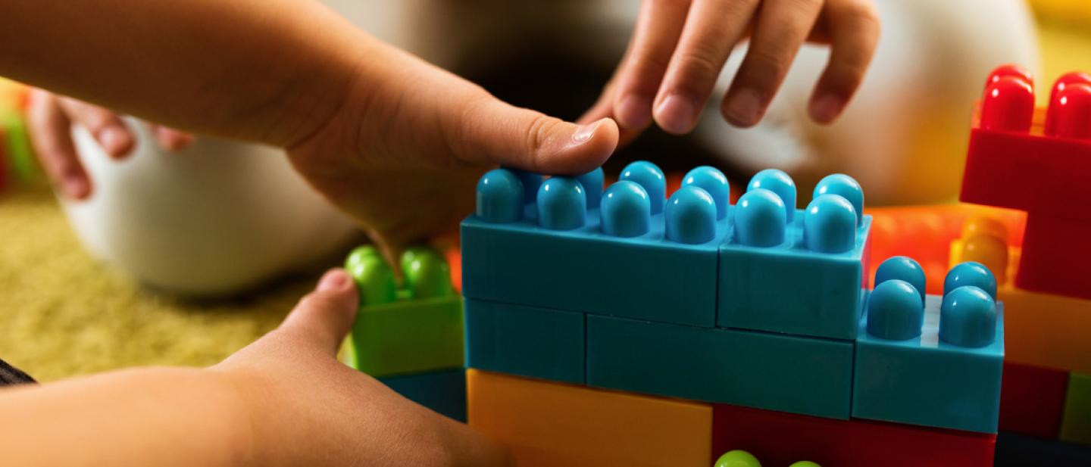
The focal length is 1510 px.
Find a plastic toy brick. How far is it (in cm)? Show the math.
Pixel: (720, 365)
Edges: (587, 348), (851, 381)
Size in pixels = sqrt((851 - 587)**2 + (381 - 348)**2) = 266 px
Actual size ~ 6.3 cm
Distance from the camera = focal length * actual size / size in pixels = 1510 * 6.3 / 266 = 35.8 cm
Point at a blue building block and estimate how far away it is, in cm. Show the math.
Pixel: (597, 247)
Edges: (461, 239), (717, 254)
Size in pixels = sqrt((717 - 461)**2 + (254 - 239)**2) = 256 px
Actual size ~ 6.1 cm
Distance from the camera = focal length * actual size / size in pixels = 1510 * 6.1 / 256 = 36.0 cm
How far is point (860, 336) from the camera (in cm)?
34.5
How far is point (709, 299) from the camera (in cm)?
35.3
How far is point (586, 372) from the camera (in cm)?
37.0
